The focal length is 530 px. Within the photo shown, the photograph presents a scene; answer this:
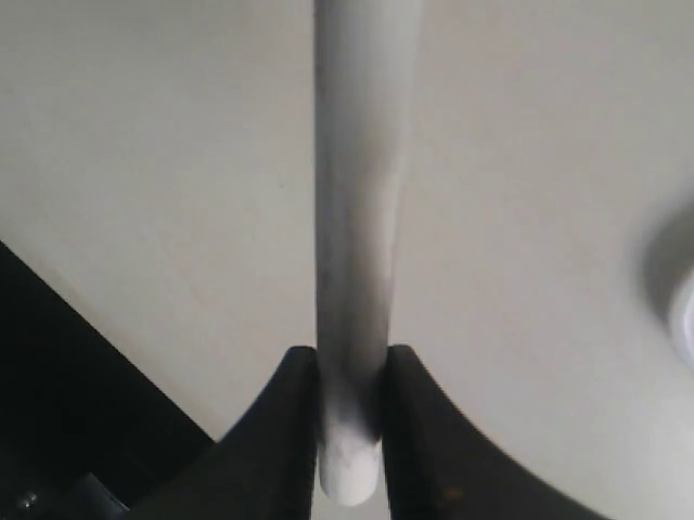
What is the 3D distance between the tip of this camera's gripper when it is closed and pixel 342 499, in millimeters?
26

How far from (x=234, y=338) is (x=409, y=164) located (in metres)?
0.117

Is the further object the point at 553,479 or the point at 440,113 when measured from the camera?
the point at 553,479

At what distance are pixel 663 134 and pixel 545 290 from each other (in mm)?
66

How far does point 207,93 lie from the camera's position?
20.9 cm

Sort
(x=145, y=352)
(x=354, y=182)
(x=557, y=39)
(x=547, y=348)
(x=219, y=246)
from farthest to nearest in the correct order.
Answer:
(x=145, y=352) > (x=219, y=246) > (x=547, y=348) > (x=557, y=39) > (x=354, y=182)

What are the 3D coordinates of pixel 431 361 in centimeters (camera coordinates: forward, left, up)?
(22.7, -3.6, -5.3)

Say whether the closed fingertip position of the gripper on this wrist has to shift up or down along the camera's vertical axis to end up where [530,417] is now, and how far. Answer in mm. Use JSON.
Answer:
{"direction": "down", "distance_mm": 41}

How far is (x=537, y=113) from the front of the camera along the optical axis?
0.184 metres

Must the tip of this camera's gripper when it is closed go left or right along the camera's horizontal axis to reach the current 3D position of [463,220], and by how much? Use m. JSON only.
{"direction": "right", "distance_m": 0.043}

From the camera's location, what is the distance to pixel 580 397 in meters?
0.215

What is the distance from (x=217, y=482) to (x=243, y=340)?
0.183 meters

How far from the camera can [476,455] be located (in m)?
0.075

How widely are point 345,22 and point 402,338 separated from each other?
0.566ft

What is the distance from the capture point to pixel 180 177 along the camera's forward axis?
0.737 ft

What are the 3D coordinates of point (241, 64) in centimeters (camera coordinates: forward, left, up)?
(20.2, 3.9, 6.5)

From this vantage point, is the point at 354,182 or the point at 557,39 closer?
the point at 354,182

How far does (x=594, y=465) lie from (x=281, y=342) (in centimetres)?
14.2

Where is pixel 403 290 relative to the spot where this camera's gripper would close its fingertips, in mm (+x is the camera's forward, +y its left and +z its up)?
(98, -22, 12)

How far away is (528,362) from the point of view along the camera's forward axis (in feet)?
0.708

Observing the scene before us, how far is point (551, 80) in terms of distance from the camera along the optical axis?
0.179 metres

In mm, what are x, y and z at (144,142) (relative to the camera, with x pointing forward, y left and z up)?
(223, 83, 40)

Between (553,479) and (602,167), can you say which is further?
(553,479)

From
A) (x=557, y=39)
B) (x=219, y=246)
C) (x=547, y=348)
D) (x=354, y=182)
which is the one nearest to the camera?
(x=354, y=182)

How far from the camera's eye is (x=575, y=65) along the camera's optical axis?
17.6cm

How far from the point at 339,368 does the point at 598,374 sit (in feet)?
0.486

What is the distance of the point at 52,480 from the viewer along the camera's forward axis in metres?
0.302
